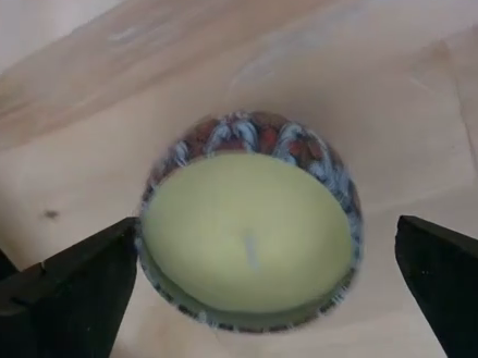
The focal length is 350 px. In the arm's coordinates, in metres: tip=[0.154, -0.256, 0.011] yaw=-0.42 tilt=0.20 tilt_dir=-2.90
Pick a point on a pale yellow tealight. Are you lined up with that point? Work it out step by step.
Pale yellow tealight: pixel (248, 234)
Going straight down, the gripper lands at: (264, 227)
Error right in the picture ≈ -0.003 m
Error up in the picture ≈ 0.007 m
Picture right, in the arm's axes = (cos(yaw), sin(yaw)) = (cos(-0.42), sin(-0.42)) = (0.913, -0.408)
Picture up, in the arm's axes = (-sin(yaw), cos(yaw)) = (0.408, 0.913)
Move = error right × picture right + error up × picture up = -0.003 × (0.913, -0.408) + 0.007 × (0.408, 0.913) = (0.000, 0.008) m
New position = tip + move = (0.154, -0.256) + (0.000, 0.008) = (0.154, -0.248) m
Distance to move = √(0.000² + 0.008²) = 0.008 m
Lined up (within 0.02 m)? 0.008 < 0.02, so yes
